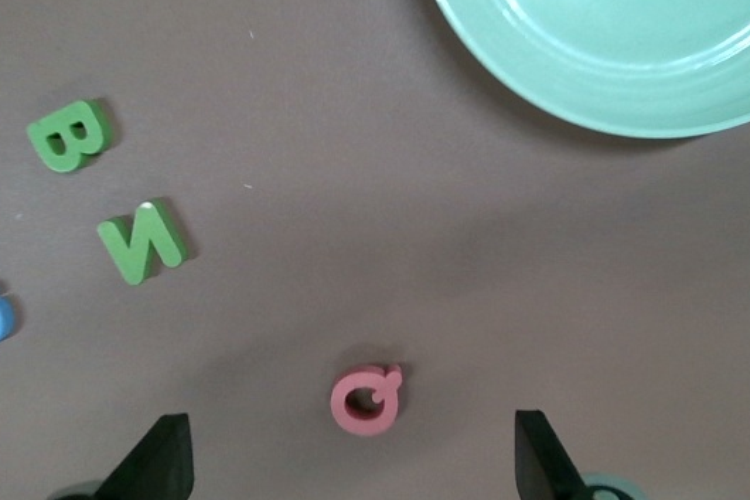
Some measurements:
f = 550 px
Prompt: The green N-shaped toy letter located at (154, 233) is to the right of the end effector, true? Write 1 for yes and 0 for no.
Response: 0

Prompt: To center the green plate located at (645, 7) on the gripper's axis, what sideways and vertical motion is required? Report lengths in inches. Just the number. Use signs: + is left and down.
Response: [-4.6, -5.5]

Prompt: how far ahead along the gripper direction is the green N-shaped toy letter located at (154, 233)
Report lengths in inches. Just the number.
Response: 3.4

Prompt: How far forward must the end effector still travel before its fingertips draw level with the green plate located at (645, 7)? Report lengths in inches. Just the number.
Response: 2.9

